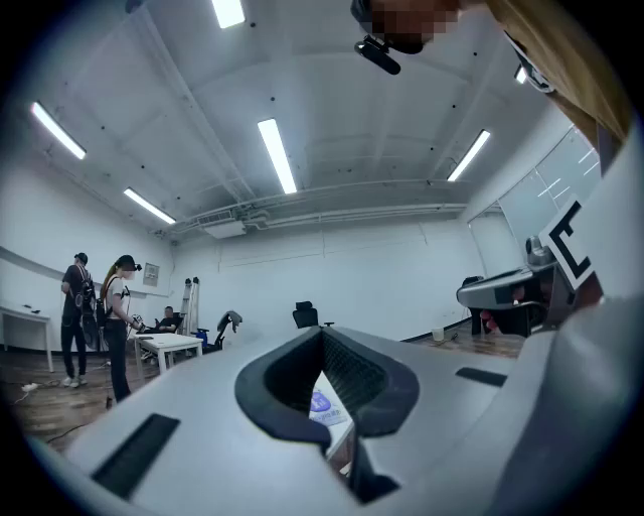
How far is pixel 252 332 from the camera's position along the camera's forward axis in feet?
9.23

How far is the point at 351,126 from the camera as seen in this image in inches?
82.63

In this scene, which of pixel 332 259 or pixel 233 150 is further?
pixel 332 259

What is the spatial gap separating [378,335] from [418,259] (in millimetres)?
1913

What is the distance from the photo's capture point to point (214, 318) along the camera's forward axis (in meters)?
2.90

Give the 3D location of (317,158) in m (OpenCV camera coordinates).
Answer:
(-0.050, -1.877, 2.656)

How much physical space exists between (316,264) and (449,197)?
4244 millimetres

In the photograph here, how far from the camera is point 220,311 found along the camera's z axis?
9.695 feet

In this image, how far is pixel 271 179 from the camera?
284.8cm

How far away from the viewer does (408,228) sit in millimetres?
3417

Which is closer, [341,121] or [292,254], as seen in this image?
[341,121]

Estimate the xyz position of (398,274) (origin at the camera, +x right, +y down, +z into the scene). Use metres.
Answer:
(1.723, 0.424, 3.078)

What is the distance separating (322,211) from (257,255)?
1836 millimetres

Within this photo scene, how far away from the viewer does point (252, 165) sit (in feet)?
7.94

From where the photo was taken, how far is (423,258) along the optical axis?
316.7 centimetres

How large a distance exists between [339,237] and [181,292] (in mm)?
4309

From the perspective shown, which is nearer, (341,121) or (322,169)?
(341,121)
